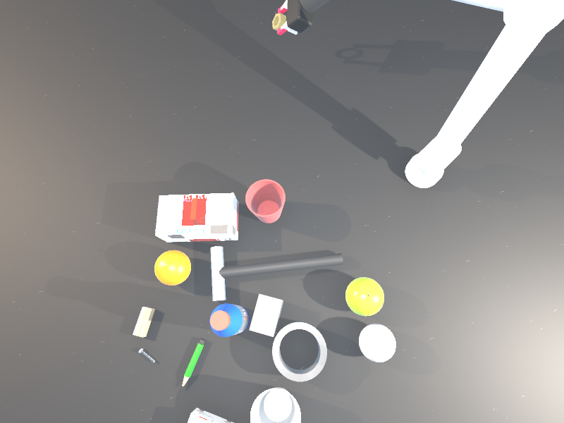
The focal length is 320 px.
How far from the camera would you say the marker at (193,361) is? Use centimeters.
62.1 cm

How much farther off is the surface at (226,148) than the surface at (247,199)? Use centimeters.
13.6 cm

From this vantage point, how far off is the cup at (276,407)? Use centimeters.
59.8 cm

distance camera the ball at (377,342)
Use centimeters.
56.9 cm

